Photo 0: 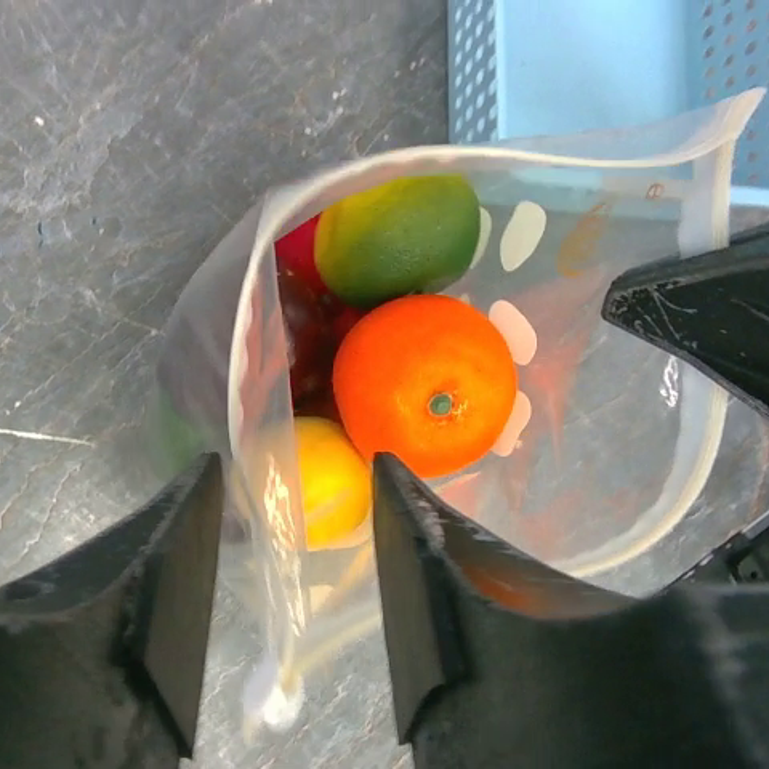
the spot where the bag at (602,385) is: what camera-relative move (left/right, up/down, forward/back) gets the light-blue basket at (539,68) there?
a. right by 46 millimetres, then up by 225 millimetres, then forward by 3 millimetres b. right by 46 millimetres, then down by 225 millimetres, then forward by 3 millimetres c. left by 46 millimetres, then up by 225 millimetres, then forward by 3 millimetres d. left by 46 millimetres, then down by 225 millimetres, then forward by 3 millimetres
b
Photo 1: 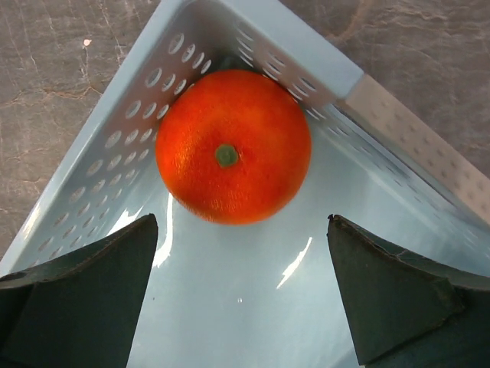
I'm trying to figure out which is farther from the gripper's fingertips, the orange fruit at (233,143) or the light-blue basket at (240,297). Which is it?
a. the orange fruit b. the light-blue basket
b
